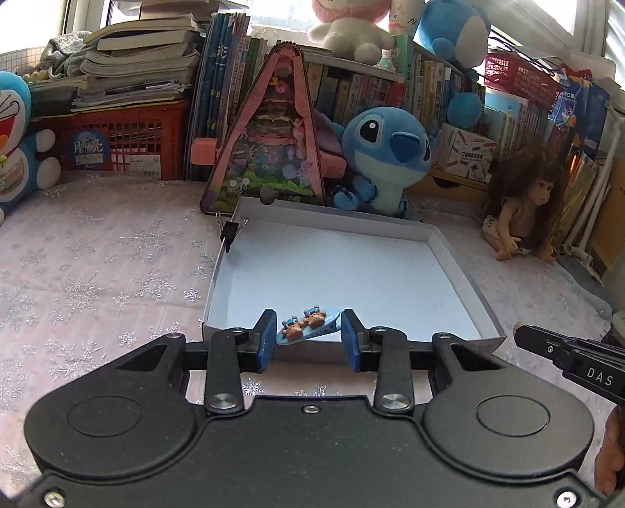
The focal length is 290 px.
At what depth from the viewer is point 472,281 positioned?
13.21 inches

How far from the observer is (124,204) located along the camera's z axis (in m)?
0.365

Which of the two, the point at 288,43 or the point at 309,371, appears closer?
the point at 309,371

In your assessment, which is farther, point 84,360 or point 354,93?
point 354,93

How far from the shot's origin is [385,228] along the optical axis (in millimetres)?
425

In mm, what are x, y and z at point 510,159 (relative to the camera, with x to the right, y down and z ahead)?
(389, -168, 453)

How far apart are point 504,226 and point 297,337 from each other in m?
0.522

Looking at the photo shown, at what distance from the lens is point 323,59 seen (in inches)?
16.33

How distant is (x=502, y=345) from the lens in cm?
28.8

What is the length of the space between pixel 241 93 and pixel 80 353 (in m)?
0.417

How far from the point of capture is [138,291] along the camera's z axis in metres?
0.252

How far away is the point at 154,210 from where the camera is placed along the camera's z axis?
36.8 cm

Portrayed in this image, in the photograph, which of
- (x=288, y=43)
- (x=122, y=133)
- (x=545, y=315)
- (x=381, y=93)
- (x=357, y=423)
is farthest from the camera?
(x=381, y=93)

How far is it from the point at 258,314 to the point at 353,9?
557 millimetres

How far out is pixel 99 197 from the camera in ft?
1.187

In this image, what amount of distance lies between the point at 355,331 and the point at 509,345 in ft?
1.010

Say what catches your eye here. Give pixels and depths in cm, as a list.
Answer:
- white cardboard tray [449,269]: 37.8 cm
- light-blue hair clip [311,326]: 14.2 cm
- black binder clip [229,235]: 30.4 cm

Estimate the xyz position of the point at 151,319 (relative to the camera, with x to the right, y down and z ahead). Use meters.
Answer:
(-0.144, 0.067, 0.231)
